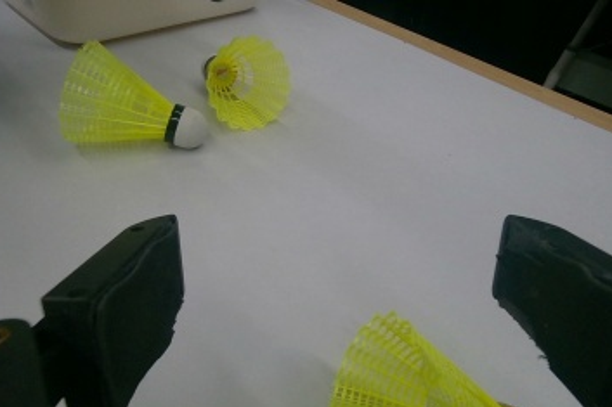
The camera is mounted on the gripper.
- gripper opening for the yellow shuttlecock located at (247, 71): 2.4 inches
